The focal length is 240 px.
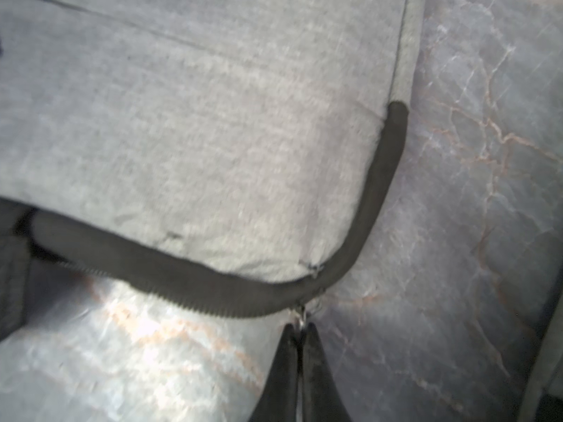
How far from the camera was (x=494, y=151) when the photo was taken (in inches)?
4.42

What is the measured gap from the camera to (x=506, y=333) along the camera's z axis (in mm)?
96

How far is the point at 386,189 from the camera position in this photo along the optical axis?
0.329ft

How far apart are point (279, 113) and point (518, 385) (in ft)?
0.464

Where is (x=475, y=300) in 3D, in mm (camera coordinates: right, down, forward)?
(84, 36, 99)

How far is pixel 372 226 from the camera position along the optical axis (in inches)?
3.90

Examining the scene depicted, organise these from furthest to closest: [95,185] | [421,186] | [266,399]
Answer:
1. [421,186]
2. [95,185]
3. [266,399]

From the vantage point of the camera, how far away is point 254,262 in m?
0.091

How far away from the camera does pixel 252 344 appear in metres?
0.095

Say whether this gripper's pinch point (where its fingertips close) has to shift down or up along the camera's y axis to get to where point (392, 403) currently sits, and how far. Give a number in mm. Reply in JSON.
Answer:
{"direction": "down", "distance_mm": 21}

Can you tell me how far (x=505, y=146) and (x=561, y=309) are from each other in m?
0.072

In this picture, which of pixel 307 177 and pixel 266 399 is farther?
pixel 307 177

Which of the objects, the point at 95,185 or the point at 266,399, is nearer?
the point at 266,399

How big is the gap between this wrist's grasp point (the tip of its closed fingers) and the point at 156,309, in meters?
0.057

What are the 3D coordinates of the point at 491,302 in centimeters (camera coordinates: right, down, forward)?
(9.1, 3.7, 9.8)

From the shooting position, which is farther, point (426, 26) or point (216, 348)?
point (426, 26)

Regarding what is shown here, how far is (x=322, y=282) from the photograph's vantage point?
0.095m

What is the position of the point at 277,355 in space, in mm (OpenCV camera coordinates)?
(-1, 43, 76)

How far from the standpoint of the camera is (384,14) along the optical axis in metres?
0.110

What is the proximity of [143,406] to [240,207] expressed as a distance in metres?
0.079

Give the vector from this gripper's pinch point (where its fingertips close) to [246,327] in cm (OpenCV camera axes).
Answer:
(-1.9, -0.6, 0.0)

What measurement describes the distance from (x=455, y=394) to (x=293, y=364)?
0.072m

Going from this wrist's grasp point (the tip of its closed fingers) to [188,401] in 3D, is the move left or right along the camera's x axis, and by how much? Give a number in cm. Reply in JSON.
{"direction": "left", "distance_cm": 4.1}

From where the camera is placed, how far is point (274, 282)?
9.2 centimetres

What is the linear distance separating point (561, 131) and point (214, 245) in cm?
17.9

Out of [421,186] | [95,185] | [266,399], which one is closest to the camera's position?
[266,399]

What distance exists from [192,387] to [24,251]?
0.248ft
